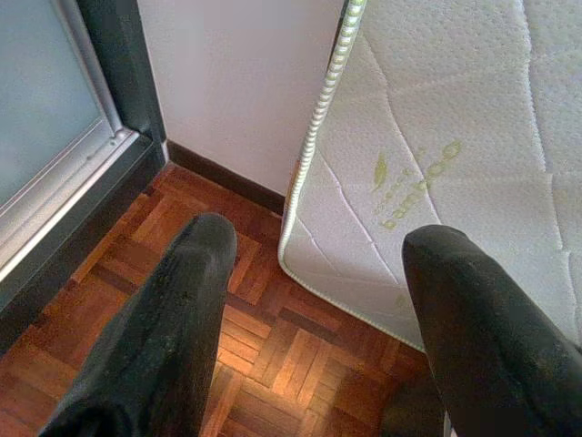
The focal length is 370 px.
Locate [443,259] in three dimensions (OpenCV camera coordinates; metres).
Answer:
(0.033, 0.009, 0.081)

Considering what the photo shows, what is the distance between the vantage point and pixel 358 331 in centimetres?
76.8

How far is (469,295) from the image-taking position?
2.79 inches

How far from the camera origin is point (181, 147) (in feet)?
2.69

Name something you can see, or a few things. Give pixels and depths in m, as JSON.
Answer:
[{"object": "parquet floor", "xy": [265, 355], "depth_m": 0.716}]

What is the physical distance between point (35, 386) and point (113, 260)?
25.0cm

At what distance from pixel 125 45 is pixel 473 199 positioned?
559mm

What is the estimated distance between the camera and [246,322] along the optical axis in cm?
73.9

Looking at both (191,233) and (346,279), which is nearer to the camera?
(191,233)

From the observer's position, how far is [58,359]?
659 mm

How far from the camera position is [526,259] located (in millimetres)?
393

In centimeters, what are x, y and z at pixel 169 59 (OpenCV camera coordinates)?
(-20.8, -27.0, 61.1)

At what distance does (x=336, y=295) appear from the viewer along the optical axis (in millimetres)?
730

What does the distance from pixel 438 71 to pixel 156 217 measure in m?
0.69

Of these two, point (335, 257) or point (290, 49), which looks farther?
point (335, 257)

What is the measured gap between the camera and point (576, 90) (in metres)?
0.24

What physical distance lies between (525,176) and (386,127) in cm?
12.6
